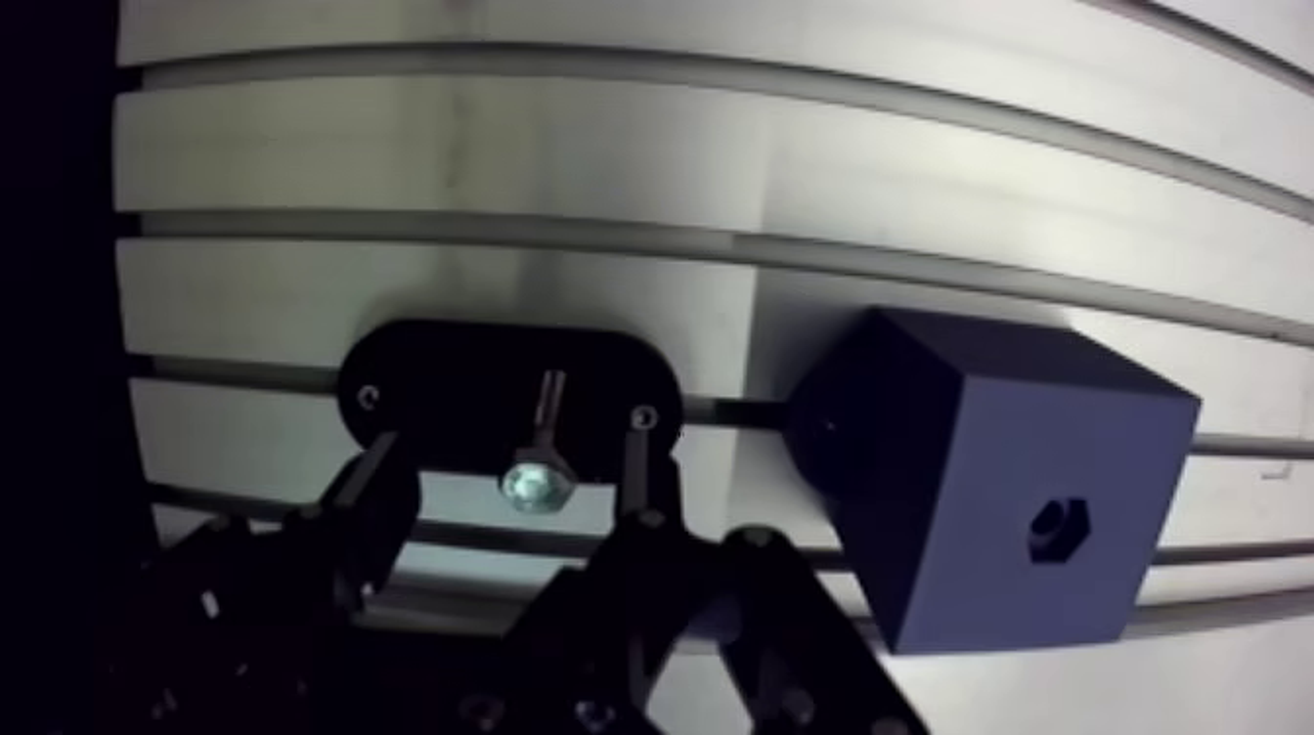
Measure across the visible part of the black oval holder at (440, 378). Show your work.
Physical size ≈ 10.4 cm
Edge pixels: (337, 388), (682, 412)
Apparent size = √((682 − 337)² + (412 − 388)²) = 346 px
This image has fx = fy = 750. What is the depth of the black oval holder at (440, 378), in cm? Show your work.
Depth = focal length × physical size ÷ apparent size = 750 × 10.4 ÷ 346 = 22.5 cm
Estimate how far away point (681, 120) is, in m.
0.199
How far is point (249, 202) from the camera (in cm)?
20.3
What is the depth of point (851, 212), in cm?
20.7
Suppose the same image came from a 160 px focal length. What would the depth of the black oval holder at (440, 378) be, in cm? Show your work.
Depth = focal length × physical size ÷ apparent size = 160 × 10.4 ÷ 346 = 4.8 cm
